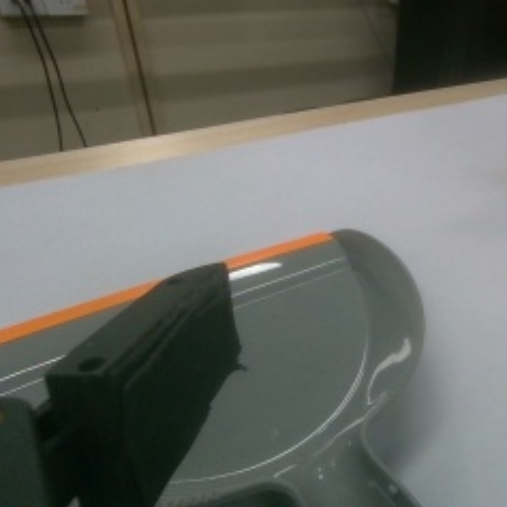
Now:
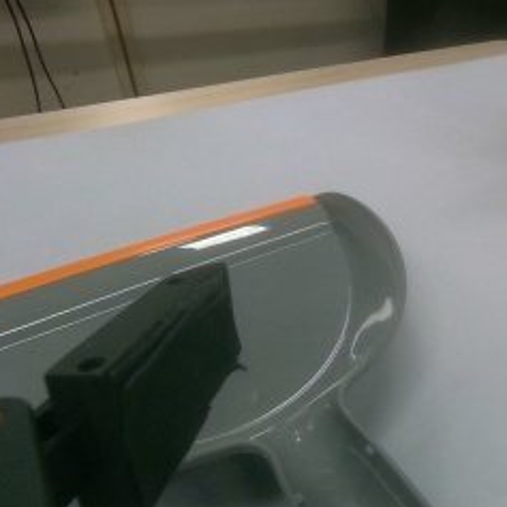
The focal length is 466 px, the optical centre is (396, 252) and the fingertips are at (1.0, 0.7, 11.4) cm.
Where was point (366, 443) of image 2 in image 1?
[389, 482]
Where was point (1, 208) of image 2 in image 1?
[29, 245]
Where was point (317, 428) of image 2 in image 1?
[339, 466]
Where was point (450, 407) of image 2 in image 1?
[469, 445]
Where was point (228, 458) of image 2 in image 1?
[253, 496]
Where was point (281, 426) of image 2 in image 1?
[303, 463]
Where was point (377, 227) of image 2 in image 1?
[394, 264]
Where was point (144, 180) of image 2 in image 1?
[165, 218]
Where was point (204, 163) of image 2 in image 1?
[222, 201]
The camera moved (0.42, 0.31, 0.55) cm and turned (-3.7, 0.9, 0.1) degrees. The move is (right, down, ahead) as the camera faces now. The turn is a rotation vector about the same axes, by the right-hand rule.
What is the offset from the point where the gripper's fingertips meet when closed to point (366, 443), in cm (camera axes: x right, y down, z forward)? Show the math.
Same point in image 1: (389, 482)
Lens distortion: small
Corrected for the turn = (389, 482) rotated by (3.7, -0.9, -0.1) degrees = (382, 446)
Disparity in x = 382 - 366 = 16 px
Pixels from centre = 382 - 396 = -14 px
Depth = (focal length * move right - pixels from centre * move ahead) / disparity = (466 * 0.42 - (-14) * 0.55) / 16 = (195.72 - (-7.7)) / 16 = 203.42 / 16 = 12.7 cm
Right of the camera = (x - centre x) * depth / focal length = (366 - 396) * 12.7 / 466 = -0.8 cm
Down from the camera = (y - centre y) * depth / focal length = (443 - 252) * 12.7 / 466 = 5.2 cm
Offset = (right, down, depth) - fingertips = (-0.8, 5.2, 12.7) - (1.0, 0.7, 11.4) = (-1.8, 4.5, 1.3) cm
Between the fingers? no
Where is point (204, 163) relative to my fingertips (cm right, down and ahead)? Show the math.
Same point in image 1: (222, 201)
Lens distortion: small
Corrected for the turn = (222, 201) rotated by (3.7, -0.9, -0.1) degrees = (212, 170)
Disparity in x = 212 - 204 = 8 px, too small to triangulate
Estimated depth ≈ 31.0 cm
Right of the camera ≈ -12.9 cm
Down from the camera ≈ -6.0 cm
Offset = (right, down, depth) - fingertips = (-12.9, -6.0, 31.0) - (1.0, 0.7, 11.4) = (-13.9, -6.7, 19.6) cm
Between the fingers? no
